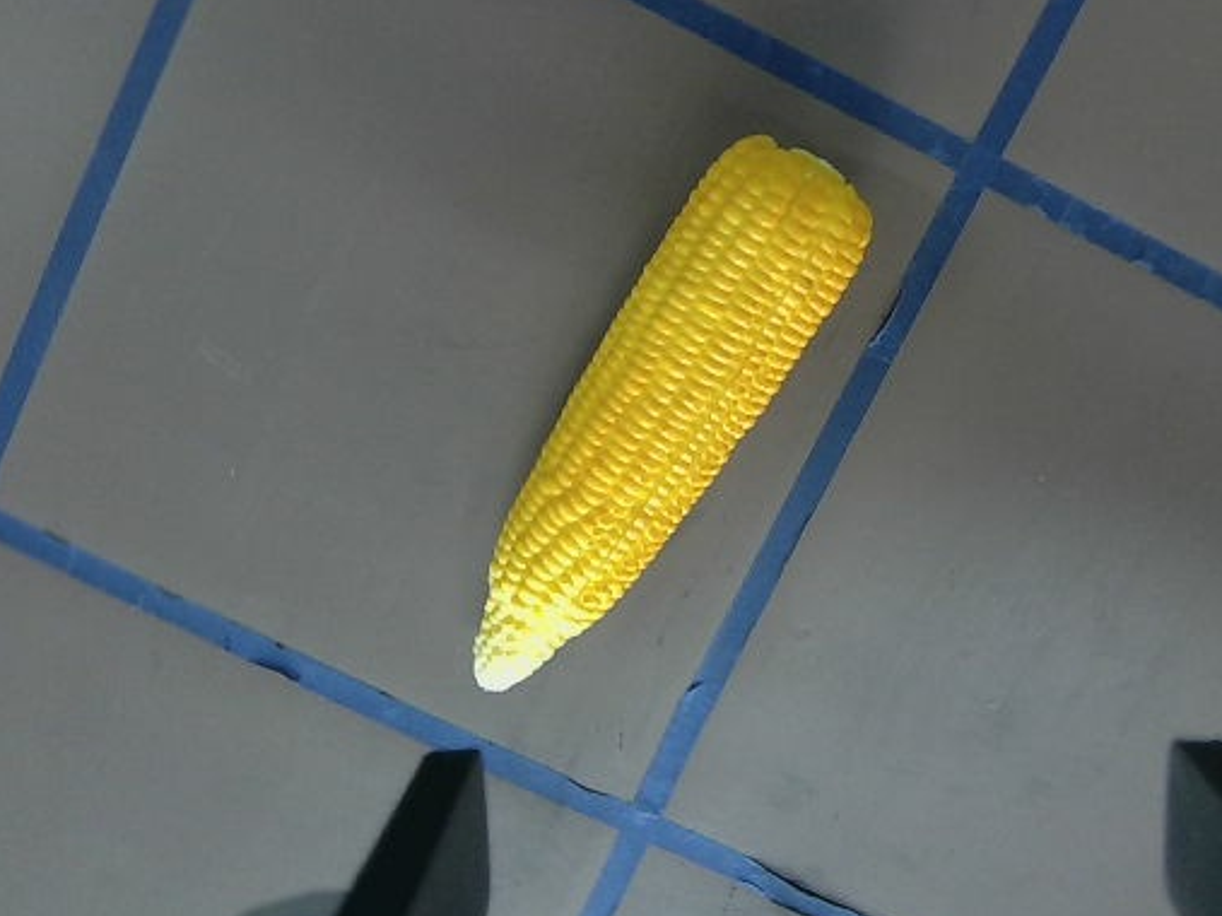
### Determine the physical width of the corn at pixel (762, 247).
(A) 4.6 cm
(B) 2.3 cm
A

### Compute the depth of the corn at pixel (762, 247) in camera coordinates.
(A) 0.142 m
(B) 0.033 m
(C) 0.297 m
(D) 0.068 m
C

